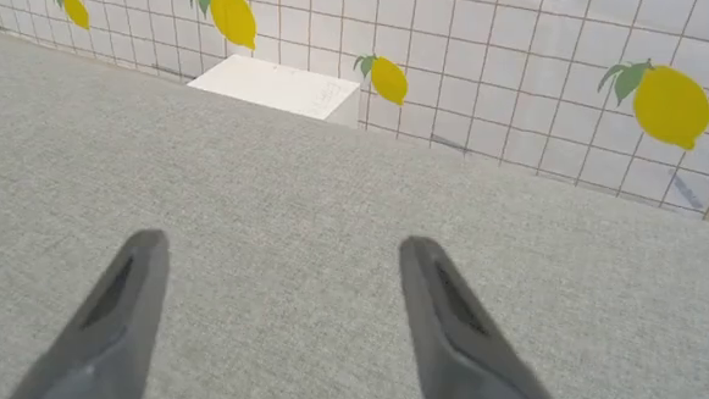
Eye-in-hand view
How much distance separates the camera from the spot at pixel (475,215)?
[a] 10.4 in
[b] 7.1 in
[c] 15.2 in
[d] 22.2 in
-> [a]
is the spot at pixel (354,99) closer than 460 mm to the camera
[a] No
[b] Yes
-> [a]
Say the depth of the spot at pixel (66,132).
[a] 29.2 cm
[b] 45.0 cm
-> [a]
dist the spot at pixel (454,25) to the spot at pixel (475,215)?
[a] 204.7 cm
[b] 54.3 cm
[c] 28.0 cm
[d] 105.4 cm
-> [b]
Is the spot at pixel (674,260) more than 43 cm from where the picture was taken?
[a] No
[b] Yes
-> [a]
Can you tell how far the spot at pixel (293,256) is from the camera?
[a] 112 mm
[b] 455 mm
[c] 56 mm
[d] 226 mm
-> [d]
